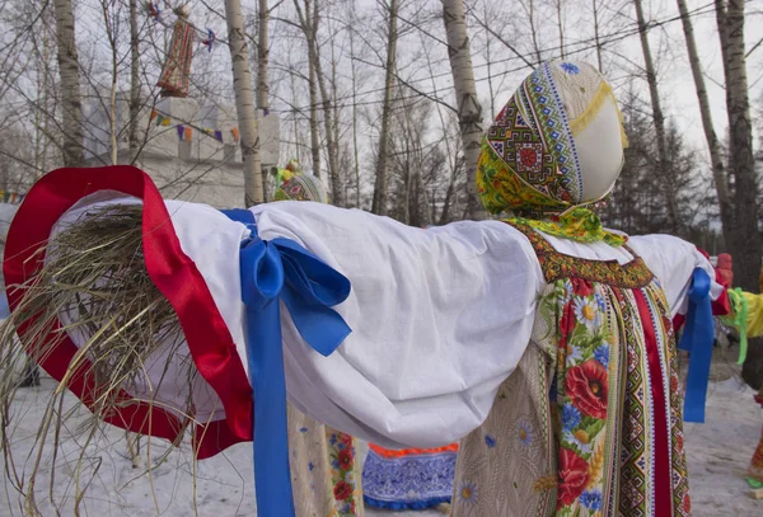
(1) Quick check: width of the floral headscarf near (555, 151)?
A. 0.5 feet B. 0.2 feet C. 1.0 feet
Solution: C
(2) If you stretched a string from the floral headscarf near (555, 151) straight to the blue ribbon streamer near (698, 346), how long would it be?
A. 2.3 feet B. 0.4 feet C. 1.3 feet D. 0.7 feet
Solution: A
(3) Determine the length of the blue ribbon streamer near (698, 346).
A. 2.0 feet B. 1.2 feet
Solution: B
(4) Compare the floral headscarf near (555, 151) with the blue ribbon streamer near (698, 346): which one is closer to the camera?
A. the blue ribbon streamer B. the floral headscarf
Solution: B
